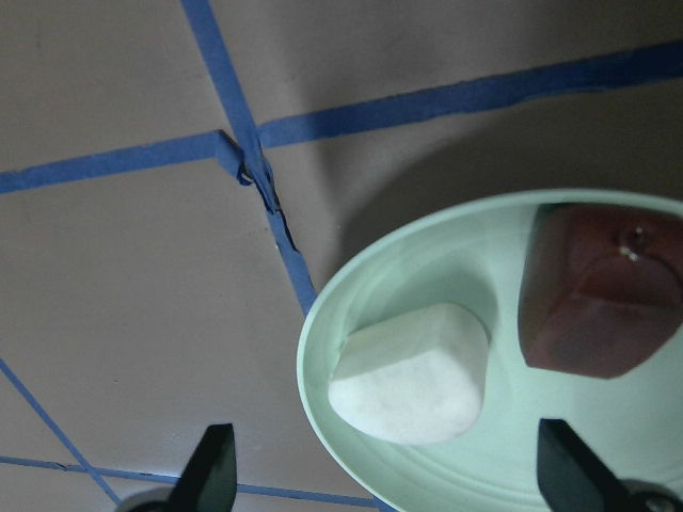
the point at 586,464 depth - 11.8 cm
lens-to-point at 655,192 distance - 15.6 cm
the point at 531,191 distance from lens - 16.5 cm
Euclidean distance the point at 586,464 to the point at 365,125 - 11.8 cm
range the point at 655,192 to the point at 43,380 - 35.4 cm
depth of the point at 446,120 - 16.0 cm
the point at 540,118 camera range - 15.3 cm
